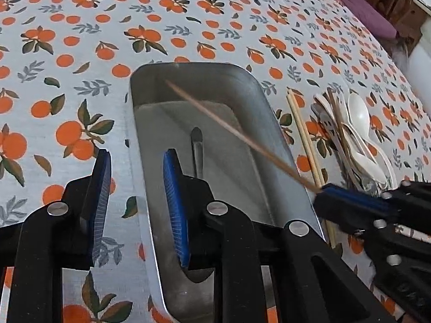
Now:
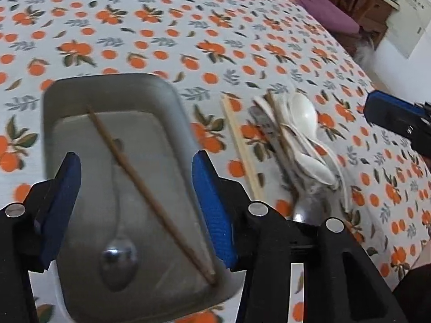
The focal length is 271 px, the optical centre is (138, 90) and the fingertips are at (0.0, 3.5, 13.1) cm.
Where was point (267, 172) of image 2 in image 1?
[329, 168]
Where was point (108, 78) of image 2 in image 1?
[188, 66]
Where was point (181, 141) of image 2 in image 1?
[260, 134]
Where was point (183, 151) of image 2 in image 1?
[262, 144]
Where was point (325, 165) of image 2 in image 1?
[378, 165]
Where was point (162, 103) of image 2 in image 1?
[241, 94]
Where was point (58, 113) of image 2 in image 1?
[137, 99]
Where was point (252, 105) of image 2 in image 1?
[314, 102]
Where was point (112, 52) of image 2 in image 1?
[181, 41]
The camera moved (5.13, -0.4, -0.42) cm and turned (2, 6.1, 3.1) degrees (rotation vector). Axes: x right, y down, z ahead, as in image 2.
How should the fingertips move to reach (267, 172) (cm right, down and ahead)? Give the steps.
Match in image 1: (329, 168)
Lens distortion: too large to triangulate
Depth ≈ 26.1 cm
Right of the camera ≈ 14.1 cm
Down from the camera ≈ 9.0 cm
Offset = (right, down, depth) - fingertips = (14.1, 9.0, 26.1) - (0.0, 3.5, 13.1) = (14.1, 5.5, 13.0) cm
Between the fingers? no
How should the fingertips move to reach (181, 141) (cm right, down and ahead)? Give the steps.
Match in image 1: (260, 134)
Lens distortion: too large to triangulate
Depth ≈ 25.0 cm
Right of the camera ≈ 4.1 cm
Down from the camera ≈ 4.9 cm
Offset = (right, down, depth) - fingertips = (4.1, 4.9, 25.0) - (0.0, 3.5, 13.1) = (4.1, 1.4, 11.9) cm
Between the fingers? no
